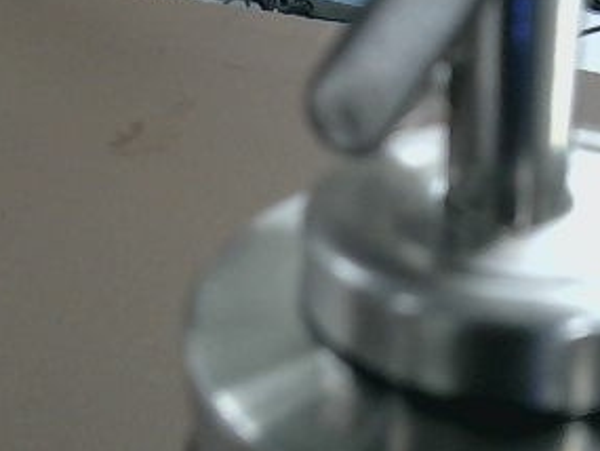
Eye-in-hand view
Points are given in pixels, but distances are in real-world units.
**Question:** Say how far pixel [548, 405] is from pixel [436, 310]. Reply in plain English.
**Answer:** distance from pixel [548, 405] to pixel [436, 310] is roughly 0.8 inches

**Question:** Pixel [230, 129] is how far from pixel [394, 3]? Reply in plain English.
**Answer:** The direct distance between pixel [394, 3] and pixel [230, 129] works out to 14.0 inches.

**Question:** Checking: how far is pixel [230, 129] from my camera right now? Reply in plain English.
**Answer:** Pixel [230, 129] appears at a camera distance of 19.0 inches.

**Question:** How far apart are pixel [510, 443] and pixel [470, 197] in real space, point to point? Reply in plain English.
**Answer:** Straight-line distance, pixel [510, 443] to pixel [470, 197]: 1.5 inches.

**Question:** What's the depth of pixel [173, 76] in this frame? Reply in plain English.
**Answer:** Measured from the camera, pixel [173, 76] is 20.6 inches away.

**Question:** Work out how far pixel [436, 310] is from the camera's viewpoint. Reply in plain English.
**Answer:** Judging by eye, pixel [436, 310] is 5.2 inches from the camera.

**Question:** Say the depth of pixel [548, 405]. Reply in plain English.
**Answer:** From where the picture was taken, pixel [548, 405] is about 5.2 inches away.

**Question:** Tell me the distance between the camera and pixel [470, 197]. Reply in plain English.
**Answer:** The distance from the camera to pixel [470, 197] is 5.7 inches.

